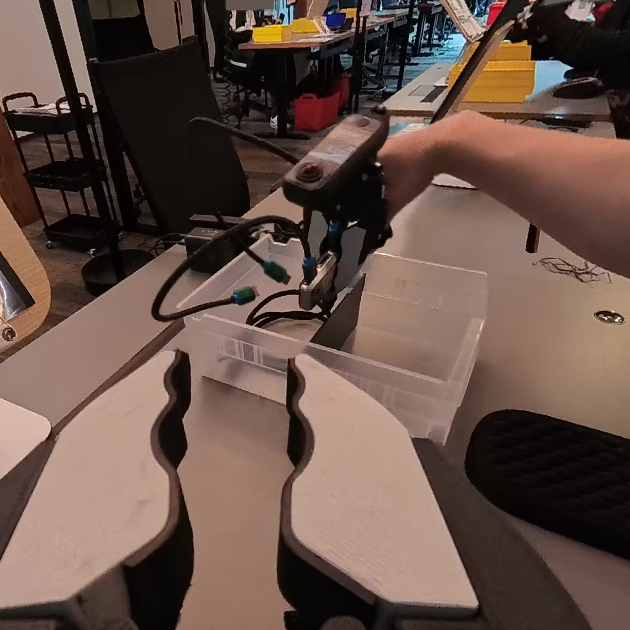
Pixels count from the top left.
### Report the depth value at the surface at column 237, row 499.
0.379 meters.

### Depth of the surface at column 137, row 18 from the viewer?
2.845 meters.

### What distance separates the surface at column 470, row 239 from the camera?
0.954 meters.

### The surface at column 360, row 522 is how far from the camera?
0.072 meters.

### Along the viewing direction, how far away is the surface at column 606, row 343?
0.624 meters.

